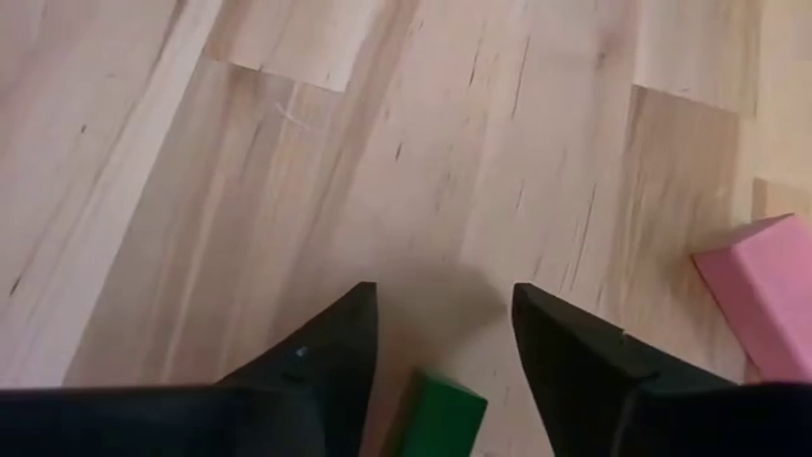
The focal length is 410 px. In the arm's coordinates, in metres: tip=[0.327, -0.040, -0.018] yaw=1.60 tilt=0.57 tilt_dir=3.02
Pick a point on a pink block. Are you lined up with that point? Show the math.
Pink block: pixel (761, 298)
Where the gripper would land: (453, 298)
Offset right in the picture ≈ 0.072 m
Offset up in the picture ≈ -0.001 m
Picture right, in the arm's axes = (cos(yaw), sin(yaw)) = (cos(1.60), sin(1.60)) = (-0.029, 1.000)
Picture up, in the arm's axes = (-sin(yaw), cos(yaw)) = (-1.000, -0.029)
Move = offset right × picture right + offset up × picture up = 0.072 × (-0.029, 1.000) + (-0.001) × (-1.000, -0.029) = (-0.001, 0.072) m
New position = tip + move = (0.327, -0.040) + (-0.001, 0.072) = (0.326, 0.032) m
Length of the move = √((-0.001)² + 0.072²) = 0.072 m
Lined up (within 0.02 m)? 0.072 ≥ 0.02, so no
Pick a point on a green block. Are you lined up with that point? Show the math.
Green block: pixel (437, 413)
Where the gripper would land: (453, 298)
Offset right in the picture ≈ -0.006 m
Offset up in the picture ≈ -0.026 m
Picture right, in the arm's axes = (cos(yaw), sin(yaw)) = (cos(1.60), sin(1.60)) = (-0.029, 1.000)
Picture up, in the arm's axes = (-sin(yaw), cos(yaw)) = (-1.000, -0.029)
Move = offset right × picture right + offset up × picture up = -0.006 × (-0.029, 1.000) + (-0.026) × (-1.000, -0.029) = (0.026, -0.005) m
New position = tip + move = (0.327, -0.040) + (0.026, -0.005) = (0.353, -0.045) m
Length of the move = √(0.026² + (-0.005)²) = 0.026 m
Lined up (within 0.02 m)? 0.026 ≥ 0.02, so no
